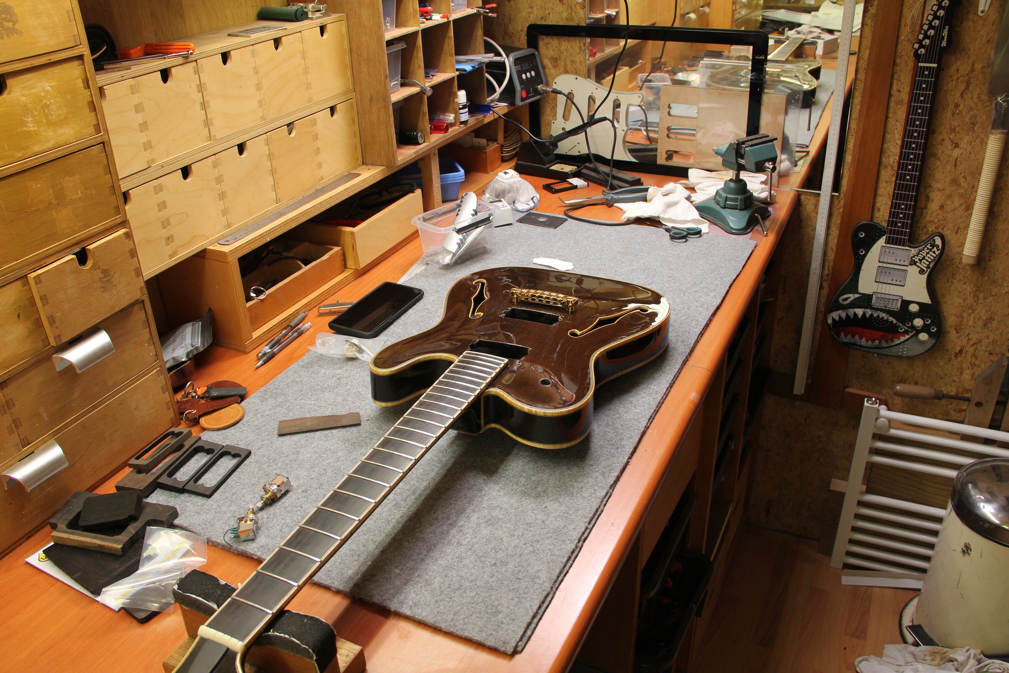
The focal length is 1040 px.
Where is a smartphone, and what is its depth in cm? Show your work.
Location: (375, 311)
Endpoints: (334, 331), (419, 288)
Size in the image = √((419 − 334)² + (331 − 288)²) = 95 px
True size ≈ 15.3 cm
Depth = focal length × true size / size in the image = 1040 × 15.3 / 95 = 167.5 cm
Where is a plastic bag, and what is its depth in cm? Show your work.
Location: (158, 570)
Endpoints: (113, 609), (198, 535)
Size in the image = √((198 − 113)² + (609 − 535)²) = 113 px
True size ≈ 13.1 cm
Depth = focal length × true size / size in the image = 1040 × 13.1 / 113 = 120.6 cm
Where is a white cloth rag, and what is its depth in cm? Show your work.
Location: (666, 207)
Endpoints: (614, 204), (706, 221)
Size in the image = √((706 − 614)² + (221 − 204)²) = 94 px
True size ≈ 18.1 cm
Depth = focal length × true size / size in the image = 1040 × 18.1 / 94 = 200.3 cm
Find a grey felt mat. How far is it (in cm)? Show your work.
Location: (469, 483)
Endpoints: (259, 556), (752, 249)
Size in the image = √((752 − 259)² + (556 − 249)²) = 581 px
True size ≈ 72.8 cm
Depth = focal length × true size / size in the image = 1040 × 72.8 / 581 = 130.3 cm
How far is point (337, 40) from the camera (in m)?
1.771
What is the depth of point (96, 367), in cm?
131.7
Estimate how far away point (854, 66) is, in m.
1.990
